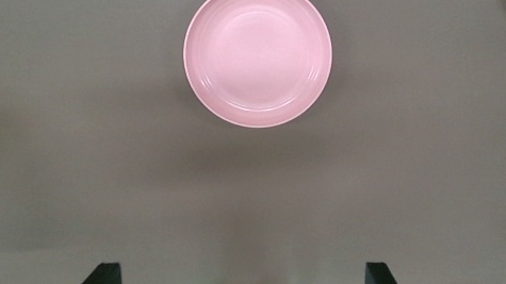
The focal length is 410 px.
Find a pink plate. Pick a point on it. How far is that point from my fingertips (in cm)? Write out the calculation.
Where the fingertips would meet: pixel (244, 272), depth ≈ 16.4 cm
Pink plate: pixel (257, 42), depth ≈ 56.8 cm
Ahead = object depth - fingertip depth = 56.8 - 16.4 = 40.4 cm
Right of the fingertips ≈ -0.8 cm
Down from the fingertips ≈ -16.4 cm
Straight-line distance = √(ahead² + right² + down²) = √(40.4² + (-0.8)² + (-16.4)²) = 43.6 cm
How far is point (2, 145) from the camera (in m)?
0.598
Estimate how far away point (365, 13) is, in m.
0.563
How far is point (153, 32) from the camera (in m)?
0.559
